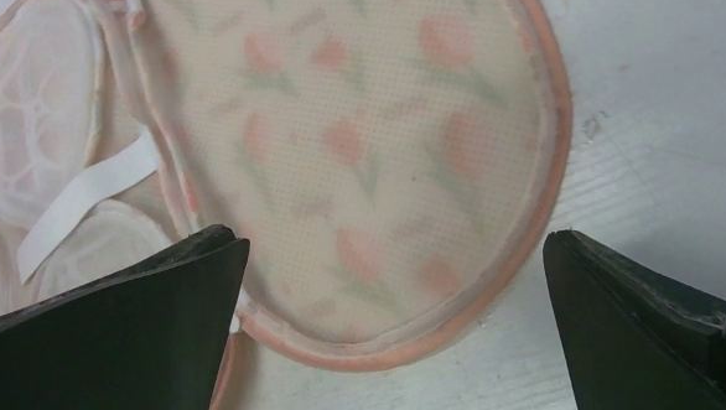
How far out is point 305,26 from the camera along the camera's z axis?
0.26 meters

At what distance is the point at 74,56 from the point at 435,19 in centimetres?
25.4

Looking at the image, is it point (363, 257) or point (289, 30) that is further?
point (289, 30)

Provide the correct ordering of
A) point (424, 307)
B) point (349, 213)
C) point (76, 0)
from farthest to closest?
1. point (76, 0)
2. point (349, 213)
3. point (424, 307)

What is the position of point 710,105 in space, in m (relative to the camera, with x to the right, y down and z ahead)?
(0.118, -0.033, 0.171)

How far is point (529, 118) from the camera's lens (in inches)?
8.03

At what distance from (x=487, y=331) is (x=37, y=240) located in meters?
0.28

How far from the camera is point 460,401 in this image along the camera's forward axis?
0.713 feet

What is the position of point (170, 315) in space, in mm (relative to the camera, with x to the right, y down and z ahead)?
(-37, 21, 108)

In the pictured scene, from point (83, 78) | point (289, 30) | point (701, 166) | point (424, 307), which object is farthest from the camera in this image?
point (83, 78)

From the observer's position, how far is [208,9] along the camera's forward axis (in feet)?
0.98

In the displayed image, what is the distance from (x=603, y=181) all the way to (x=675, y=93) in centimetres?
3.9

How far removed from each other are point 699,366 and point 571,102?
14.1 centimetres

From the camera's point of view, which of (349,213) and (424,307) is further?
(349,213)

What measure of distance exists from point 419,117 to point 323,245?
7.5 cm

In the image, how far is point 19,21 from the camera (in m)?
0.37

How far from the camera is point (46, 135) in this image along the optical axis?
14.59 inches

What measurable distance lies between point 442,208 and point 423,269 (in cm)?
2.7

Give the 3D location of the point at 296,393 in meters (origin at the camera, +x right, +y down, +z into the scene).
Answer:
(-0.030, 0.088, 0.260)

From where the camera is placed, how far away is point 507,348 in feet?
0.68

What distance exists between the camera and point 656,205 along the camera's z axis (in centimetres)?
18.0

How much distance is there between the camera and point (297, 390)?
260mm

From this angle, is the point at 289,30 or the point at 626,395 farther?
the point at 289,30
